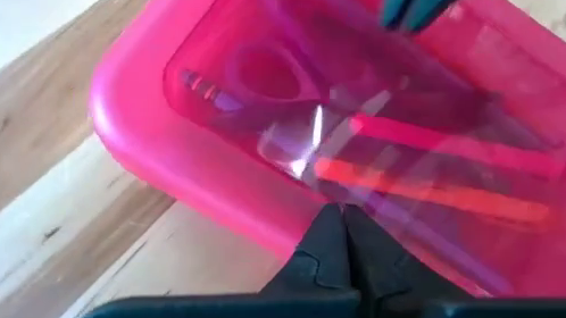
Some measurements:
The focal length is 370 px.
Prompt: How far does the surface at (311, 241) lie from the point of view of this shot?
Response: 3.1 inches

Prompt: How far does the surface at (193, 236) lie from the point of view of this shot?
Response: 6.3 inches

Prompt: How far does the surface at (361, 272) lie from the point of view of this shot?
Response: 2.7 inches

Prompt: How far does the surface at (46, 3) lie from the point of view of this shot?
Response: 6.6 inches

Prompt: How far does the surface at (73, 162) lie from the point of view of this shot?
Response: 6.2 inches

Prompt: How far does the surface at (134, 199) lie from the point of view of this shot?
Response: 6.3 inches

